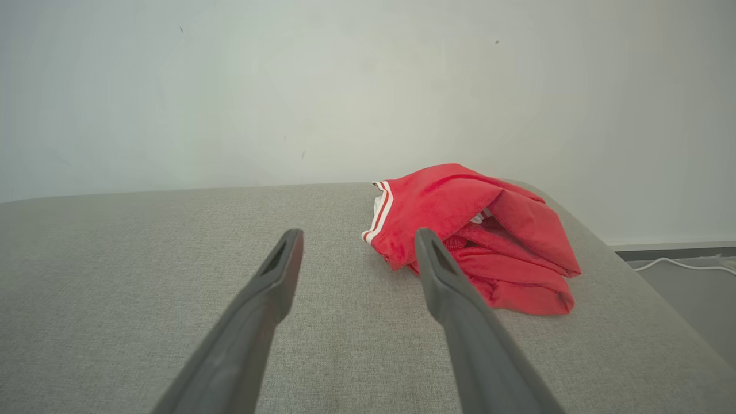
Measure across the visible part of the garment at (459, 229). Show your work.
True size: about 19.9 cm
Endpoints: (376, 198), (578, 274)
Size in pixels = sqrt((578 - 376)^2 + (274 - 198)^2) = 216 px
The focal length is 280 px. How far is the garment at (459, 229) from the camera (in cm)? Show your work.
Depth = focal length * true size / size in pixels = 280 * 19.9 / 216 = 25.8 cm
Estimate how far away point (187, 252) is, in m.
0.306
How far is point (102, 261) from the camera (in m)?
0.299
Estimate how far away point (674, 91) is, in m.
0.531
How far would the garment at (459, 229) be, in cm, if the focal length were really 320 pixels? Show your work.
Depth = focal length * true size / size in pixels = 320 * 19.9 / 216 = 29.5 cm
